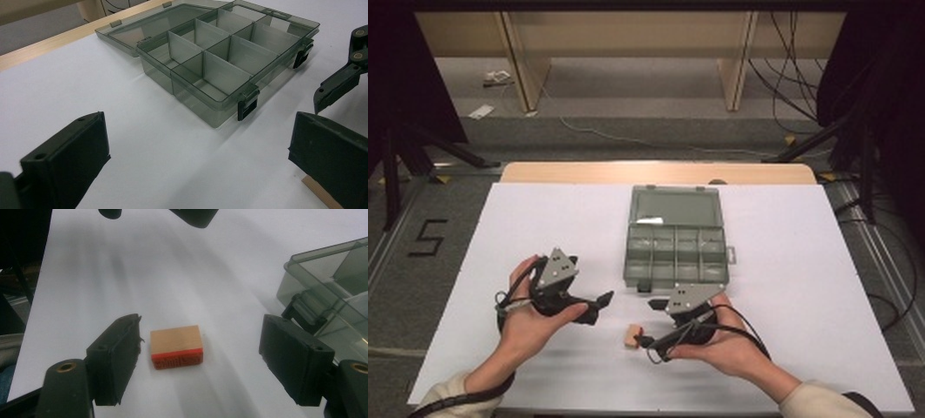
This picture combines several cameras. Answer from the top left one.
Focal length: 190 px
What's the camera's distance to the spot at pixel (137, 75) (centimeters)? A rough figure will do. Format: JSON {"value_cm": 25}
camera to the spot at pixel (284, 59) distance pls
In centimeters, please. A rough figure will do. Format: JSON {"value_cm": 21}
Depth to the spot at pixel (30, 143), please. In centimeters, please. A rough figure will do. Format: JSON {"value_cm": 19}
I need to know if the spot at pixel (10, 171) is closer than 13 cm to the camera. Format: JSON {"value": false}
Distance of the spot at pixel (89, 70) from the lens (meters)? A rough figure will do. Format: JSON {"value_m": 0.26}
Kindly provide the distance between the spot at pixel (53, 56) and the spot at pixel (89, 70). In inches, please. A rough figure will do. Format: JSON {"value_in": 3}
